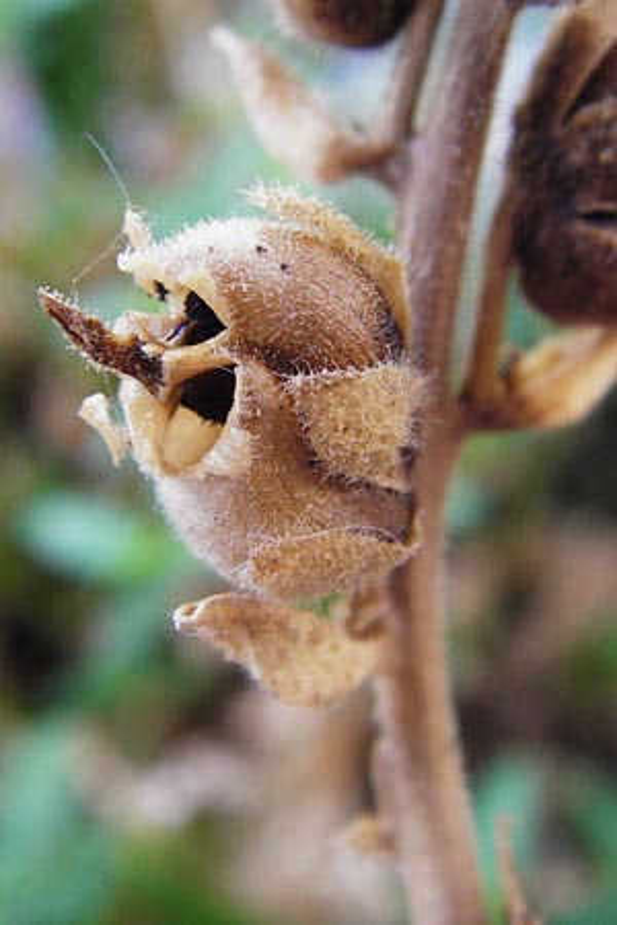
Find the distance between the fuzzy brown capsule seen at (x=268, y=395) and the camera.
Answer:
4.9 cm
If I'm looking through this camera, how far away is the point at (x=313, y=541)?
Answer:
5.1 cm
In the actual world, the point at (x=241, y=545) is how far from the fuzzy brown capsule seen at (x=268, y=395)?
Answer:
0.5 cm
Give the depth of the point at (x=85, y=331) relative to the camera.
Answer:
4.8 cm
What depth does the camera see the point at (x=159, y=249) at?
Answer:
5.0 cm
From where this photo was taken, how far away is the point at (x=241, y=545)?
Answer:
5.1 cm
